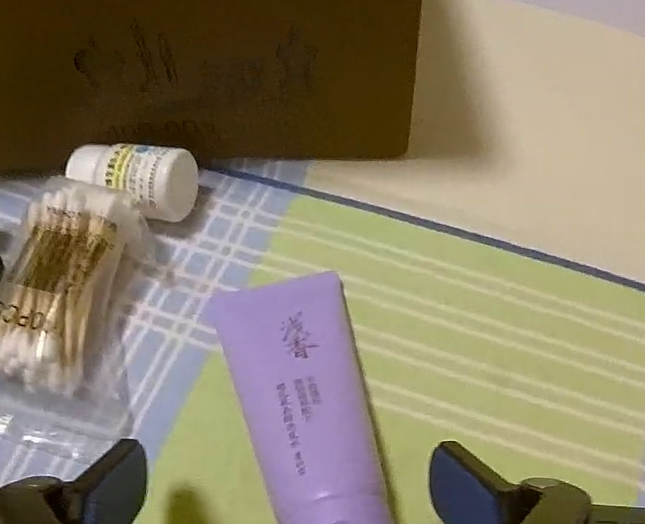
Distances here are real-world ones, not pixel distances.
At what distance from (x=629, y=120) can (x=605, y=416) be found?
5.97 inches

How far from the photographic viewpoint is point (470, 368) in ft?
0.65

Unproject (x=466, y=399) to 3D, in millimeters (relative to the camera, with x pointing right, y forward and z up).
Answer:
(46, 193, -43)

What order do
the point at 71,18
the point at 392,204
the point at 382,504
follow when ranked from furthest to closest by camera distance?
the point at 392,204, the point at 71,18, the point at 382,504

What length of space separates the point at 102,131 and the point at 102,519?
0.18 m

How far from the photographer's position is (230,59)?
0.699 feet

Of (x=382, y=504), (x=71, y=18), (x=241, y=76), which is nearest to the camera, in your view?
(x=382, y=504)

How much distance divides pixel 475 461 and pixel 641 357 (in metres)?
0.10

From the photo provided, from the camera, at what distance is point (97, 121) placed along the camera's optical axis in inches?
9.27

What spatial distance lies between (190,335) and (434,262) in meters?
0.09

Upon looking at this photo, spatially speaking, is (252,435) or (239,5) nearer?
(252,435)

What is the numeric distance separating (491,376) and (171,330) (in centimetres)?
10.9

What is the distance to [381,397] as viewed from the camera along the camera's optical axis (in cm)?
19.4

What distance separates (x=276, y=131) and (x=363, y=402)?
0.385 ft

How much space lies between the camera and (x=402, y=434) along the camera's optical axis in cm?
18.7

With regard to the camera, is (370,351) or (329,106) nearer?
(370,351)

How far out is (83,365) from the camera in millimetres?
191

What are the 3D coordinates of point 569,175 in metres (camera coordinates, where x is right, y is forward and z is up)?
(0.103, 0.247, 0.037)

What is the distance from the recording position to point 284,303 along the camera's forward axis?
196 mm

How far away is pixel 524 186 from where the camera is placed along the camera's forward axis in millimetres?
244

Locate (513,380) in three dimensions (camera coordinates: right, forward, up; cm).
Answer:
(6.3, 19.6, -3.8)

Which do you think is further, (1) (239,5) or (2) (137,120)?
(2) (137,120)

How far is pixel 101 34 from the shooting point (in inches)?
7.90
